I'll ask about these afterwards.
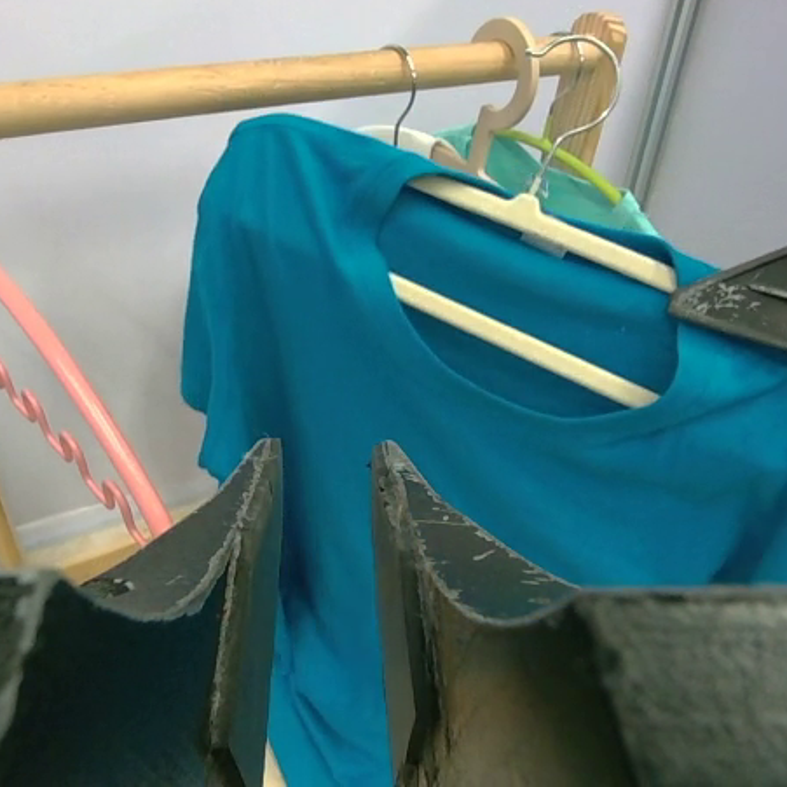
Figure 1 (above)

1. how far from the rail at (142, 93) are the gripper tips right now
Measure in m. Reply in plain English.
0.307 m.
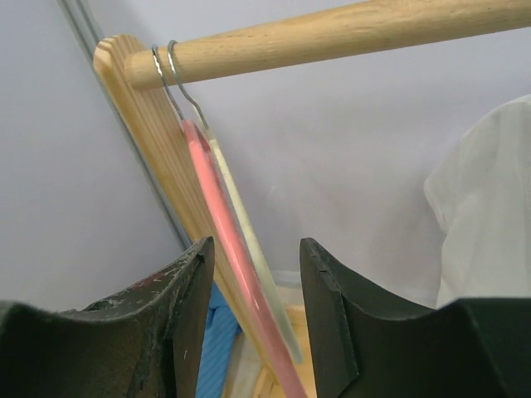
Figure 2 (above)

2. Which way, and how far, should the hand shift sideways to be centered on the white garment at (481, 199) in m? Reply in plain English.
Approximately 0.236 m right.
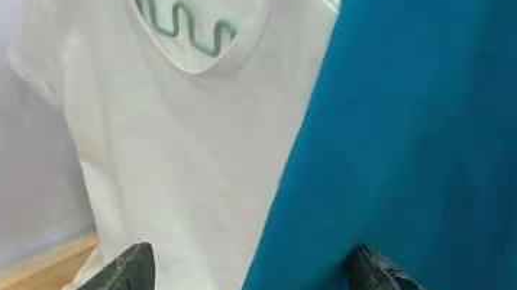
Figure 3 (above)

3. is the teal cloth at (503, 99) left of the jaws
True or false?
False
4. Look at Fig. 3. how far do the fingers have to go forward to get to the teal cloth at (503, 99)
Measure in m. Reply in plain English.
0.029 m forward.
